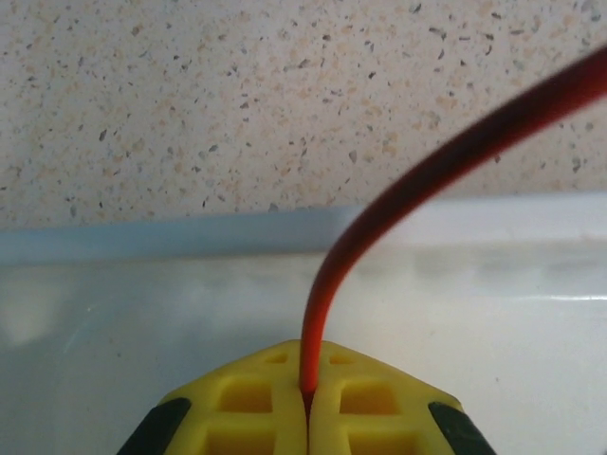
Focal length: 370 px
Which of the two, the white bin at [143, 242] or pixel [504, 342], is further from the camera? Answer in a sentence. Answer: Comparing pixel [504, 342] and the white bin at [143, 242], the more distant object is the white bin at [143, 242].
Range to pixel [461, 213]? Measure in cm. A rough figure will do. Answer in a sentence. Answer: Pixel [461, 213] is at a depth of 10 cm.
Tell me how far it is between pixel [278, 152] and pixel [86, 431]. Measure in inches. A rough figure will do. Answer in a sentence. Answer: A string stretched from pixel [278, 152] to pixel [86, 431] would measure 4 in.
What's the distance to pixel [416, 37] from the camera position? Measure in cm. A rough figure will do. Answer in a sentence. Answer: From where the picture was taken, pixel [416, 37] is about 11 cm away.
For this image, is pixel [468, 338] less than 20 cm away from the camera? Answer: yes
